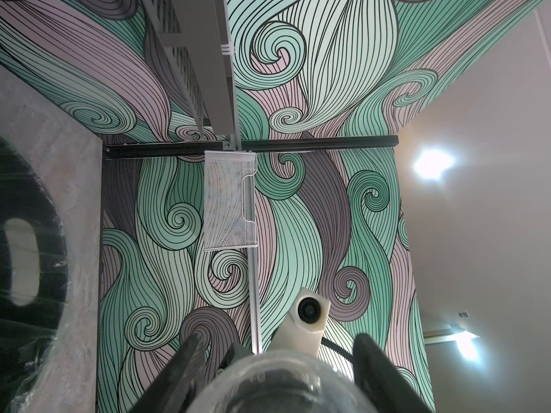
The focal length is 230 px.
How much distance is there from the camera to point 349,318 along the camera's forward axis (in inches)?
28.70

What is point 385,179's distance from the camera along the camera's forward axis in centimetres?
82.1

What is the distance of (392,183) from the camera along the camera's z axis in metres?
0.82

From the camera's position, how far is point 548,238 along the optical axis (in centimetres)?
115.6

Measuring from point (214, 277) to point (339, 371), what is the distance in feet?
2.26

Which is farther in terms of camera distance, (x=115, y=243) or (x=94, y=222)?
(x=115, y=243)

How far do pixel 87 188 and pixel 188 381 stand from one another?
0.67 m

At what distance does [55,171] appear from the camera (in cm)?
48.4

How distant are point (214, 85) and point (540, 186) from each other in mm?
1609

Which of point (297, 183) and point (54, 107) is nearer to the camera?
point (54, 107)

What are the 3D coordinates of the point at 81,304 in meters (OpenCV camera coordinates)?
(-0.444, 0.210, 0.527)

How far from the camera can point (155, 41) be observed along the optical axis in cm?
41.5

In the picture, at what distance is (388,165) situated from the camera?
0.83m

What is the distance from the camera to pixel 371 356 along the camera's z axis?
77 millimetres

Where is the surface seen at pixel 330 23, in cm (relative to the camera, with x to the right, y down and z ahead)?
(9.6, -29.5, 40.4)

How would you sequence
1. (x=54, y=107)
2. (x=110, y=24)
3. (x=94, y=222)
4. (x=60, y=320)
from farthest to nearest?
(x=94, y=222) → (x=54, y=107) → (x=110, y=24) → (x=60, y=320)

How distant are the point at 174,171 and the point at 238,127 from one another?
25.3 centimetres

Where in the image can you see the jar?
[281, 382]
